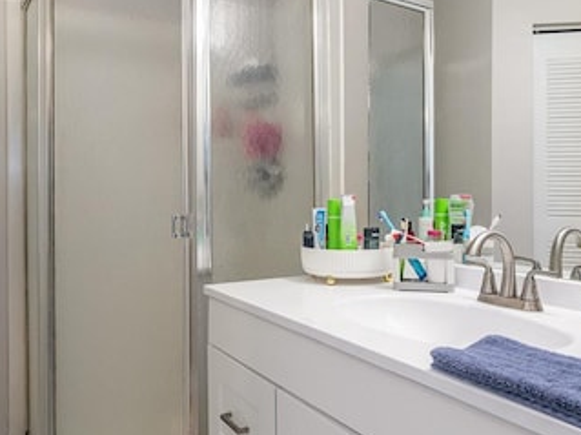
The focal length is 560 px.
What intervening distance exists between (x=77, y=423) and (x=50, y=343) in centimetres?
28

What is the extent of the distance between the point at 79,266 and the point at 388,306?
109cm

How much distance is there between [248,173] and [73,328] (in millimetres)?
780

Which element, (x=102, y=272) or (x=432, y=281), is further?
(x=102, y=272)

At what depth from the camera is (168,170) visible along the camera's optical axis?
1735 millimetres

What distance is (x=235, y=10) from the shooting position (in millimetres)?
1750

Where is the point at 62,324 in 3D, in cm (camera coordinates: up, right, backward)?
(-36, -76, -187)

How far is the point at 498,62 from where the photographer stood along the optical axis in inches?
50.1

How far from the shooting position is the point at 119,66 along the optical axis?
1813 millimetres

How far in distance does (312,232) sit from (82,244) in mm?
810

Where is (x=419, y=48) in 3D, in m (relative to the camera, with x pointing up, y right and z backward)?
(0.47, 0.36, -1.53)

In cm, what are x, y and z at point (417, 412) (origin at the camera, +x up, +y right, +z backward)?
(-26, 17, -76)

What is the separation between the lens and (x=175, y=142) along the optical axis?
1.72 m

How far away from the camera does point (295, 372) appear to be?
3.39 feet

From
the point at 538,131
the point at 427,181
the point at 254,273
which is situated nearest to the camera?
the point at 538,131

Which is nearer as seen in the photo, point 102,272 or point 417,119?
point 417,119

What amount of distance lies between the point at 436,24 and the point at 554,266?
694mm

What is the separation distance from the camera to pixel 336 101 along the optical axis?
1.86 m

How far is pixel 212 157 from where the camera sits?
1.71 meters

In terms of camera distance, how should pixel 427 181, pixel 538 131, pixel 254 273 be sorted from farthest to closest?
pixel 254 273 > pixel 427 181 > pixel 538 131

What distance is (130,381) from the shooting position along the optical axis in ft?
6.02

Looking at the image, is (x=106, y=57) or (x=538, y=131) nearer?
(x=538, y=131)

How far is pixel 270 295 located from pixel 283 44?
94 cm
